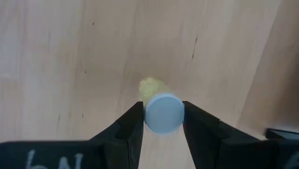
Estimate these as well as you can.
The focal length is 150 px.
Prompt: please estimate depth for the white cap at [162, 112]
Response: 9.2 cm

